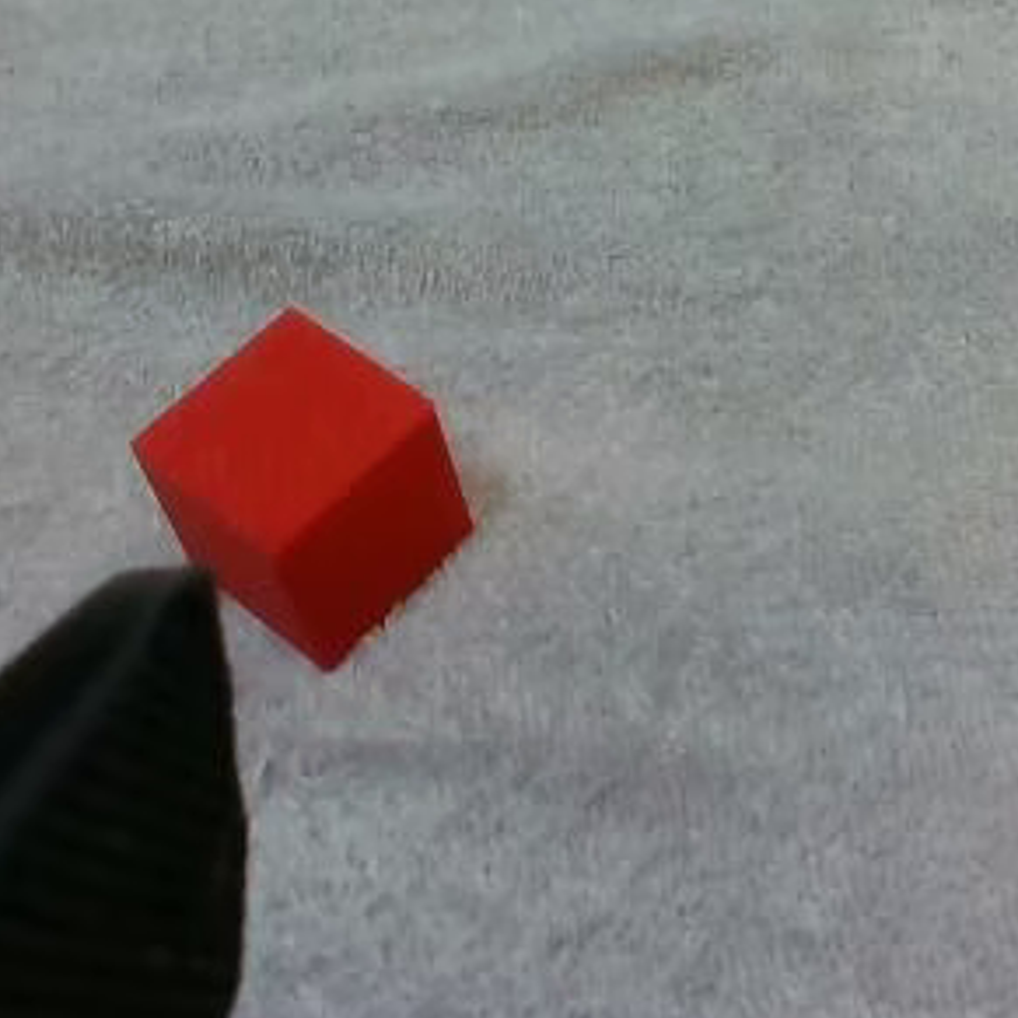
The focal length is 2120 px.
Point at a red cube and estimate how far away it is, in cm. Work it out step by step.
Location: (299, 470)
Edges: (207, 375), (417, 585)
Size in pixels = √((417 - 207)² + (585 - 375)²) = 297 px
True size ≈ 5.3 cm
Distance = focal length × true size / size in pixels = 2120 × 5.3 / 297 = 37.8 cm
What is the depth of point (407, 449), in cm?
36.3
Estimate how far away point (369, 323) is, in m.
0.43
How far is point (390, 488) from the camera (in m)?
0.36
